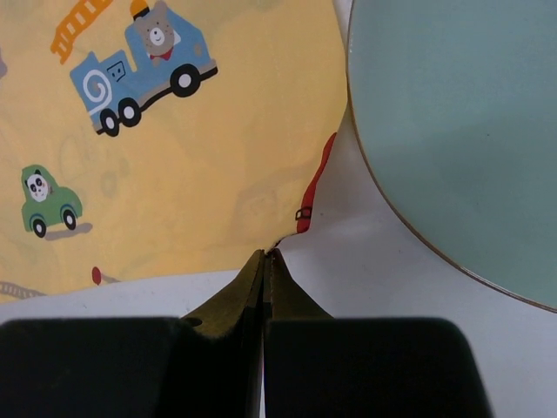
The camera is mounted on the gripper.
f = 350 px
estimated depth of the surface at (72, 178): 10 in
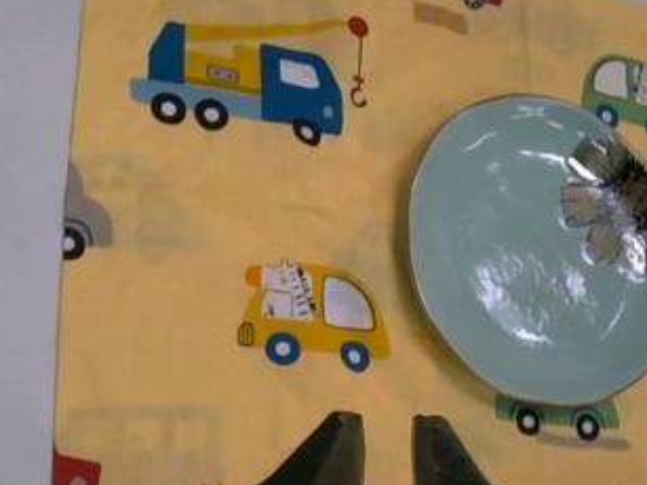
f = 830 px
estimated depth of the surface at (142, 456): 16 in
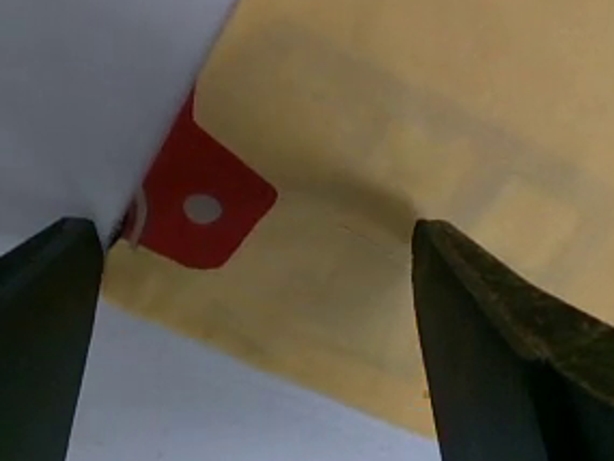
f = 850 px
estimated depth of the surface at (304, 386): 7 in
